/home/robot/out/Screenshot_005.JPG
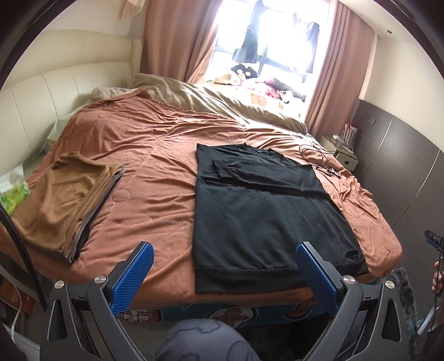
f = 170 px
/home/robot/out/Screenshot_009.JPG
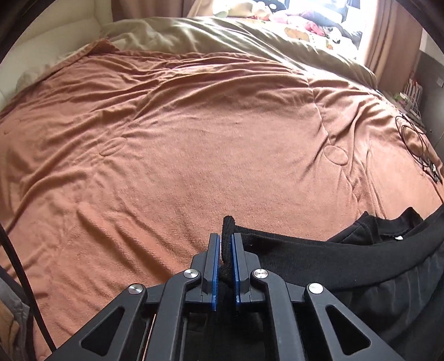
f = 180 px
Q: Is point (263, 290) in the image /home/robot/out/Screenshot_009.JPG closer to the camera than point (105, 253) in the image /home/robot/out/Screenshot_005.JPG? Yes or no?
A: yes
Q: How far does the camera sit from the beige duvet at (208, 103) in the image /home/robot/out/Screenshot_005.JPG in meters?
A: roughly 1.10 m
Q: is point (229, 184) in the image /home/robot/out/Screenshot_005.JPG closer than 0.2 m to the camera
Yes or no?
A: no
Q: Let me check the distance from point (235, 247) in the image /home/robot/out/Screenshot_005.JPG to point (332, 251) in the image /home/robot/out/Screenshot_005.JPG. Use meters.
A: roughly 0.29 m
